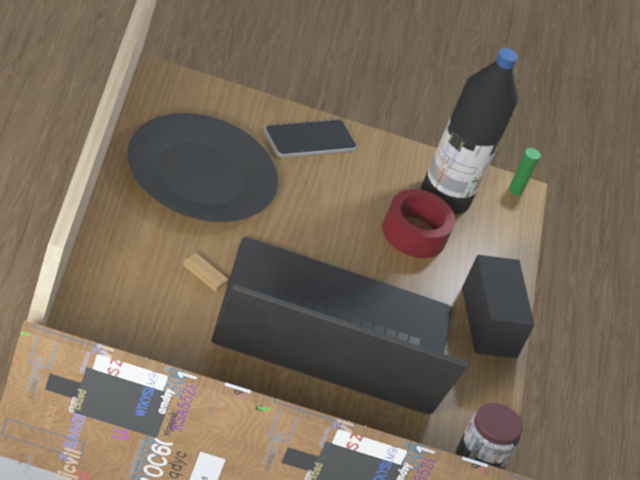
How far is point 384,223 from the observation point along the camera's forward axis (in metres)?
3.554

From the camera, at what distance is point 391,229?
11.582ft

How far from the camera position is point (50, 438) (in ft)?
9.962

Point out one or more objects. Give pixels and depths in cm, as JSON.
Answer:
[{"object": "cylinder", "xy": [524, 171], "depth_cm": 367.7}, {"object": "box", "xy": [497, 306], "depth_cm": 339.3}]

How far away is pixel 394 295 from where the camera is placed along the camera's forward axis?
11.302 ft

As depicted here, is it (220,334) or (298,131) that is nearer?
(220,334)

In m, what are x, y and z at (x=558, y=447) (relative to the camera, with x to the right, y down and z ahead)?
(0.476, 0.415, 4.448)

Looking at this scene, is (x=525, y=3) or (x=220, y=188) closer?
(x=220, y=188)

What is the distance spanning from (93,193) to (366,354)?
0.550 metres

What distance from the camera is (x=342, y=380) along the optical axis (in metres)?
3.273

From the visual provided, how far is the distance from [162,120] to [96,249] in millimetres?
313

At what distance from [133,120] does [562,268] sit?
4.992ft

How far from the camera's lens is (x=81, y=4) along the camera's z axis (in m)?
5.005

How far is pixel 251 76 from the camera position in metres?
4.994

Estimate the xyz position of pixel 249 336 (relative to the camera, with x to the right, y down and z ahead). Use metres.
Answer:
(-0.102, 0.140, 3.220)

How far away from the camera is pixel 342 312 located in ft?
11.111

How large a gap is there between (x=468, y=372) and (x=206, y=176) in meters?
0.525

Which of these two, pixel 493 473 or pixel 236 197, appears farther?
pixel 236 197
